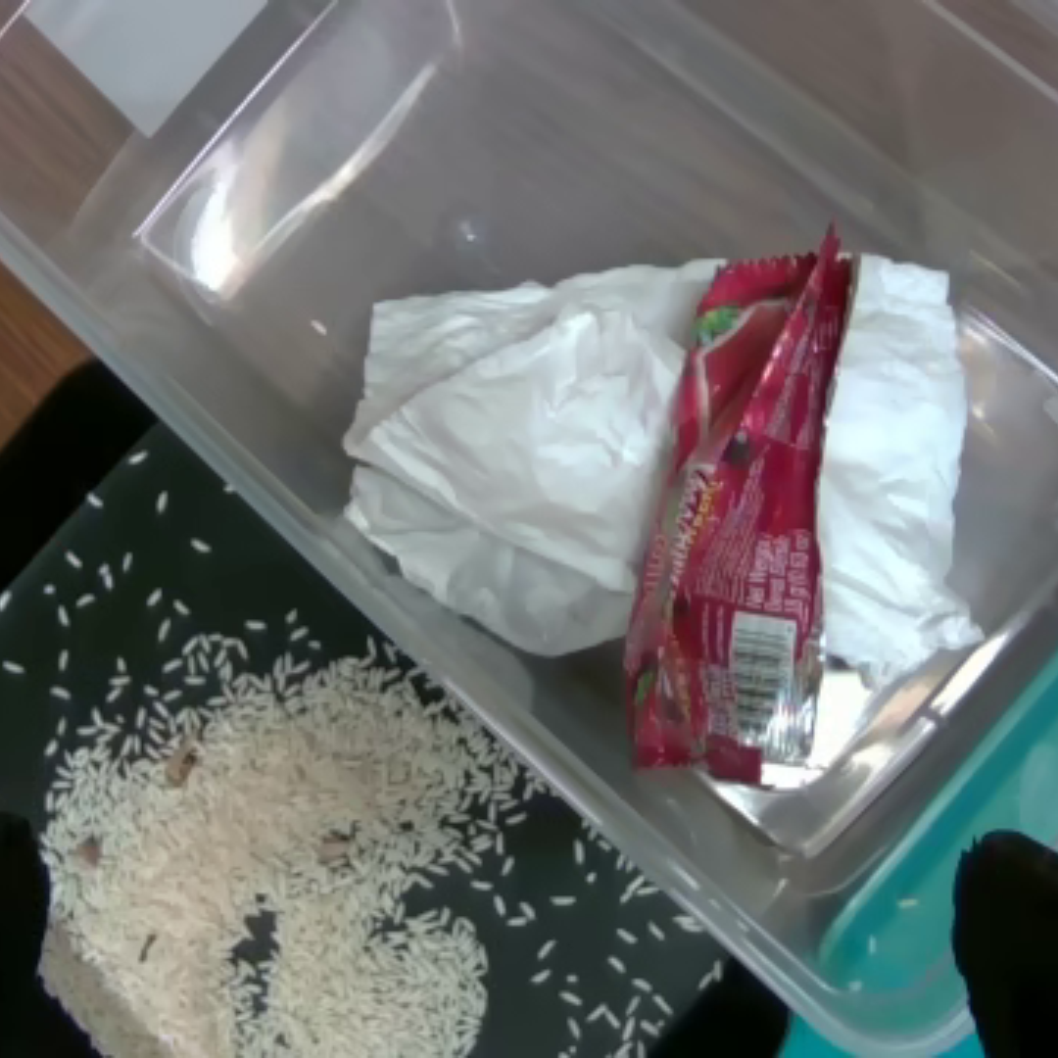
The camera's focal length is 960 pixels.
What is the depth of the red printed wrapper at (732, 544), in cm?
24.2
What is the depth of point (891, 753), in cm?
27.5
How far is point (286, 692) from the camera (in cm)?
30.2
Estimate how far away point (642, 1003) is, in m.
0.28
